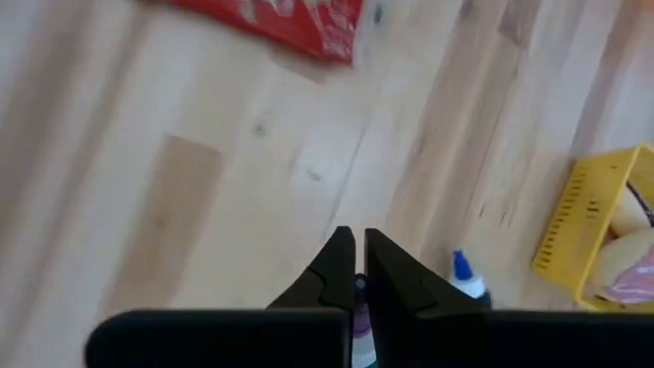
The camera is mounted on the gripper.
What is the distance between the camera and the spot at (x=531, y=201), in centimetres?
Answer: About 32.8 cm.
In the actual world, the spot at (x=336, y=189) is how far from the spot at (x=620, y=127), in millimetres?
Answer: About 336 mm.
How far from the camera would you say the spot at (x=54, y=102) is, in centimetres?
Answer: Maybe 19.8 cm.
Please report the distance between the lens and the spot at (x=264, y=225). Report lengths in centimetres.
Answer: 24.6 cm.
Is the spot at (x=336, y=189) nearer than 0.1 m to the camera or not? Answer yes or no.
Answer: No.
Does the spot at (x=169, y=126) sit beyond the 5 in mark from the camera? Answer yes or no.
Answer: Yes.
